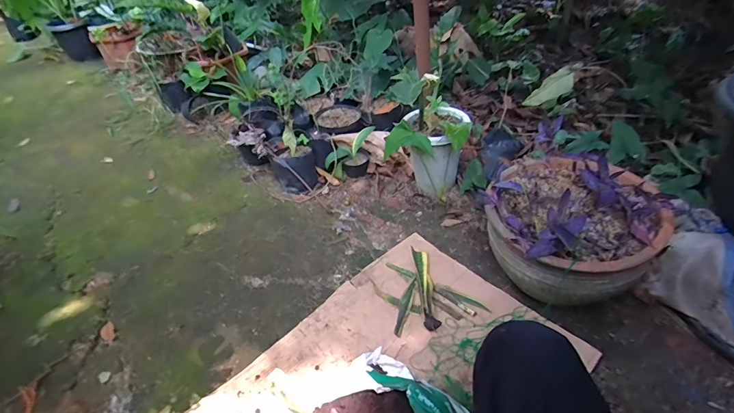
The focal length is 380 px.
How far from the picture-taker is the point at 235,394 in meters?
0.79

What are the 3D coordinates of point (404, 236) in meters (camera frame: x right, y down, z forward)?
(0.109, 0.085, 1.102)

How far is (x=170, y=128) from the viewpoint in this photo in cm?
168.9

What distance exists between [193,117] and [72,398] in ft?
3.92

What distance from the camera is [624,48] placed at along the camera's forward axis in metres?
1.53

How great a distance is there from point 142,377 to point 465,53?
159.3cm

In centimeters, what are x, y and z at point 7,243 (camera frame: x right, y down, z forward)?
(-112.4, 11.7, 120.2)

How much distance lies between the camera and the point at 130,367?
0.87m

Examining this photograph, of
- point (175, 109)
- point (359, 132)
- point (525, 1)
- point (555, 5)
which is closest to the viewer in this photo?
point (359, 132)

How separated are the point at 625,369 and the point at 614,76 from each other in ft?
3.60

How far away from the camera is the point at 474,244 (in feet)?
3.43

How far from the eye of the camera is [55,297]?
1035 millimetres

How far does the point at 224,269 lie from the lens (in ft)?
3.46

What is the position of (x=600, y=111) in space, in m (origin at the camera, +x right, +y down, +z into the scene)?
(0.820, -0.333, 1.349)

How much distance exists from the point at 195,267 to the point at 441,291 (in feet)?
2.22

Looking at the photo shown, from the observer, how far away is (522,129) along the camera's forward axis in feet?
4.80

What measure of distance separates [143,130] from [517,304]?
5.392 ft

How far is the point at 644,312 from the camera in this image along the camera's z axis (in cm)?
80.9

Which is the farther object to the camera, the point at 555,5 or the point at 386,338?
the point at 555,5

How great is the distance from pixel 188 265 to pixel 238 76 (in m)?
0.90

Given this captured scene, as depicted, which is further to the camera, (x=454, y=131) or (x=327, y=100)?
(x=327, y=100)

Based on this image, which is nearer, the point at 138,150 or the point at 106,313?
the point at 106,313

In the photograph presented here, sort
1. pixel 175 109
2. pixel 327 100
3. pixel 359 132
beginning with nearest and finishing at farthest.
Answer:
pixel 359 132, pixel 327 100, pixel 175 109
